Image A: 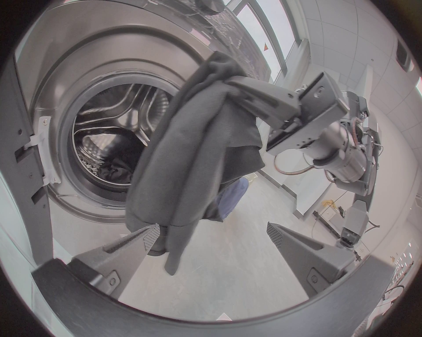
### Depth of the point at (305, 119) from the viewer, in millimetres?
Around 75 millimeters.

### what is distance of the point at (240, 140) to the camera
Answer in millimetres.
Around 108 millimeters.

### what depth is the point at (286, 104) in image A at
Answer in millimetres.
Around 74 millimeters.

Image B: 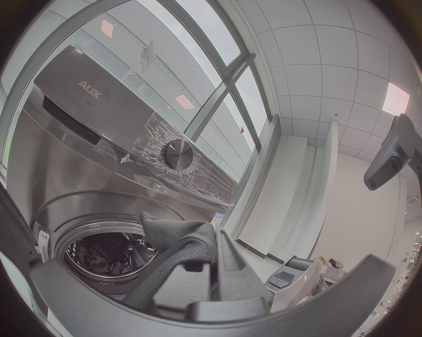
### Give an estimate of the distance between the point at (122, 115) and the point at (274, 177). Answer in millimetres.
Around 2624 millimeters.

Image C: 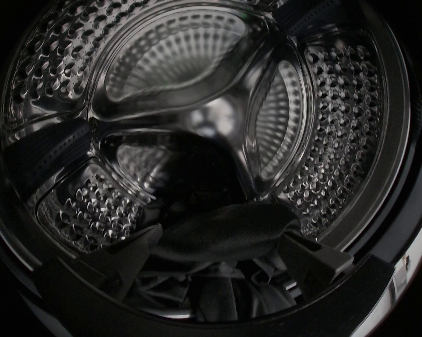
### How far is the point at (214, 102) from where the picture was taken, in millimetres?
Around 160 millimeters.

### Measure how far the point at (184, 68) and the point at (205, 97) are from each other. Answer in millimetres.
Around 61 millimeters.

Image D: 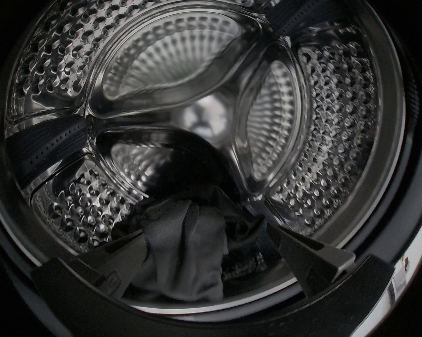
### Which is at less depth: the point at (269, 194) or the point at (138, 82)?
The point at (138, 82).

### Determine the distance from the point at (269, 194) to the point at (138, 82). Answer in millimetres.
Around 394 millimeters.

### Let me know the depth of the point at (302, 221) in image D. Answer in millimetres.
Around 193 millimeters.

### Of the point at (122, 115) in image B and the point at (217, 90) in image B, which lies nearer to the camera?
The point at (122, 115) in image B.

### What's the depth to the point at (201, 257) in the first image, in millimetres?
Around 495 millimeters.

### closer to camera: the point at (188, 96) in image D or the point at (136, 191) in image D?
The point at (188, 96) in image D.

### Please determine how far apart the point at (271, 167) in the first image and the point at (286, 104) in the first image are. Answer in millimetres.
Around 2388 millimeters.

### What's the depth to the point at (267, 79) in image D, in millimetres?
Around 175 millimeters.

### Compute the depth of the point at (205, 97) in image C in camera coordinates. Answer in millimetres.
Around 156 millimeters.

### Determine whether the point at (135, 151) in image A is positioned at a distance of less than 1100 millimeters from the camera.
Yes.

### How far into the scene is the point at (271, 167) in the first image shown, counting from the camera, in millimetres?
Around 2158 millimeters.

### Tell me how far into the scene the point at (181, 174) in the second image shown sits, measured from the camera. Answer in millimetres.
Around 225 millimeters.

